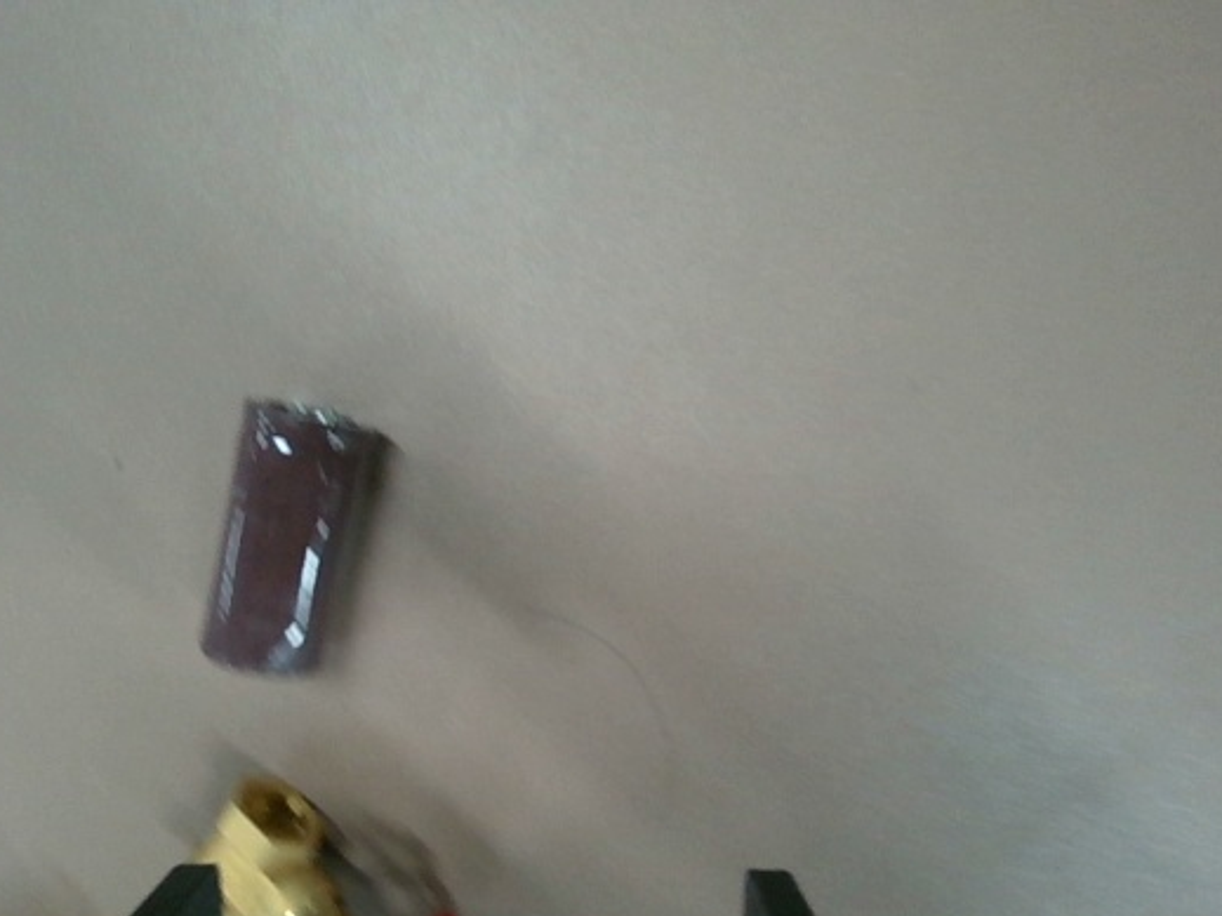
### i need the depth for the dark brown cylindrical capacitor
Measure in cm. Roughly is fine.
21 cm

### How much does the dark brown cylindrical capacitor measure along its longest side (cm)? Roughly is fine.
6 cm

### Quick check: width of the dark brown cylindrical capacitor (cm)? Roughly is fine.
3 cm

